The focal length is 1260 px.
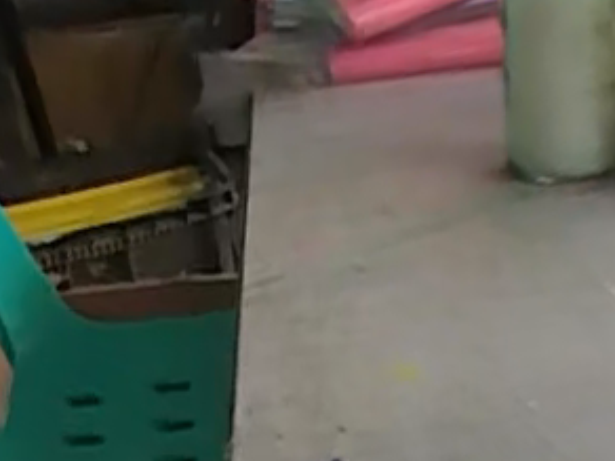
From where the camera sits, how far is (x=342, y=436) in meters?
0.495

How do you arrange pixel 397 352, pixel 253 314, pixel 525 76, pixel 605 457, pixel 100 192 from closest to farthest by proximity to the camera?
pixel 605 457 → pixel 397 352 → pixel 253 314 → pixel 525 76 → pixel 100 192

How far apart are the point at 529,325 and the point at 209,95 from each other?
520 mm

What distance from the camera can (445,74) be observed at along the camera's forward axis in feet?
2.945

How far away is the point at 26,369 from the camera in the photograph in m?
1.098

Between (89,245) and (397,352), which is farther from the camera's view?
(89,245)

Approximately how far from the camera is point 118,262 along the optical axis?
205.4cm

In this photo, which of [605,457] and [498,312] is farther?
[498,312]

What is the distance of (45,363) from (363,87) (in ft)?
1.295

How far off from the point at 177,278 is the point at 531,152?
41.82 inches

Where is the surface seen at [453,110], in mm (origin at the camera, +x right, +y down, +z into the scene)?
(98, -81, 846)

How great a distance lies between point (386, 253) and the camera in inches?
23.76

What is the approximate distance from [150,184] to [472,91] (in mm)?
1483

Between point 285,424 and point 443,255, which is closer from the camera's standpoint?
point 285,424

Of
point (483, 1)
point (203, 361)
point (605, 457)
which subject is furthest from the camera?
point (203, 361)

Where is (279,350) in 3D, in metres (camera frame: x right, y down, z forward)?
(-0.013, 0.054, 0.570)

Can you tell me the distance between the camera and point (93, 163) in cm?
234.5

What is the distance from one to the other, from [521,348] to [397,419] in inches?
3.20

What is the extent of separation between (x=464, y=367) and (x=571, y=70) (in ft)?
0.755

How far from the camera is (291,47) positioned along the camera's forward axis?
3.290 ft

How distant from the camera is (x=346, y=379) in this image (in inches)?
20.80

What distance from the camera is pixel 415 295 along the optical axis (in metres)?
0.584

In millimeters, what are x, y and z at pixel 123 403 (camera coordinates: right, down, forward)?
(-158, 148, 1096)
